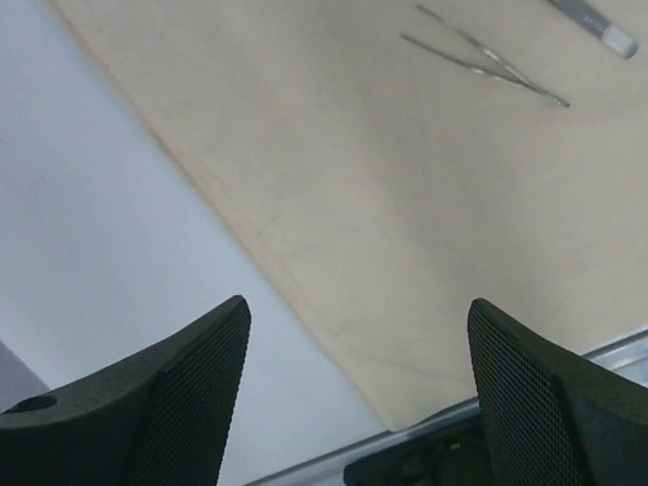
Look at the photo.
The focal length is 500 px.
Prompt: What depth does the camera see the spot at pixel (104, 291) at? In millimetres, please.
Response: The estimated depth of the spot at pixel (104, 291) from the camera is 363 mm.

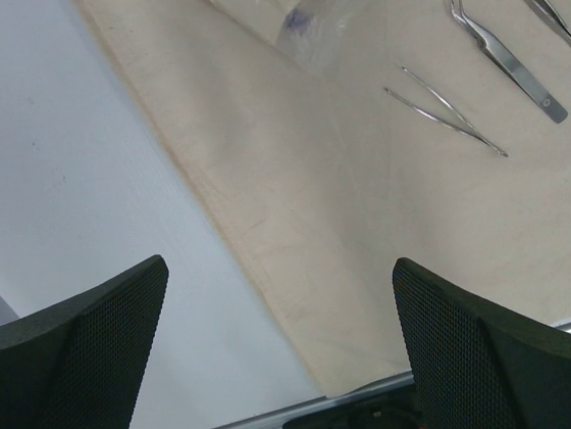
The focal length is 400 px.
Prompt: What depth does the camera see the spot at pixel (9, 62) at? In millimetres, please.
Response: The estimated depth of the spot at pixel (9, 62) from the camera is 256 mm.

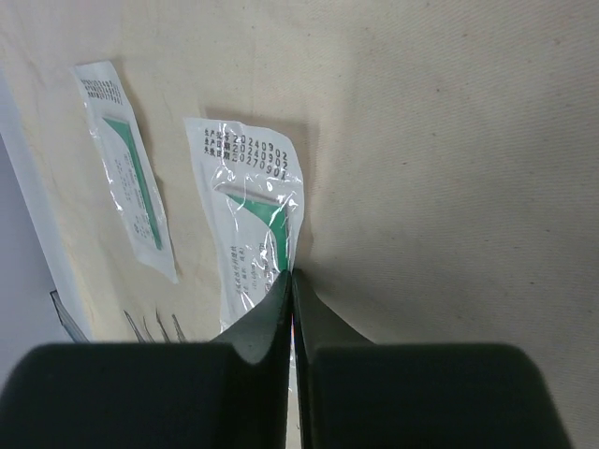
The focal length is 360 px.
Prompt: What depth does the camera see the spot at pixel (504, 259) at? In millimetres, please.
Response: The estimated depth of the spot at pixel (504, 259) from the camera is 87 mm.

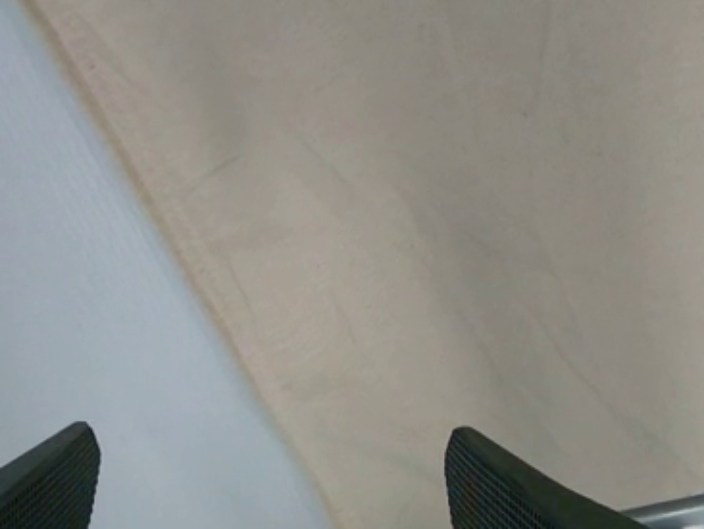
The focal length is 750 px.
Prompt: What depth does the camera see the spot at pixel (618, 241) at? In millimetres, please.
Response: The estimated depth of the spot at pixel (618, 241) from the camera is 259 mm.

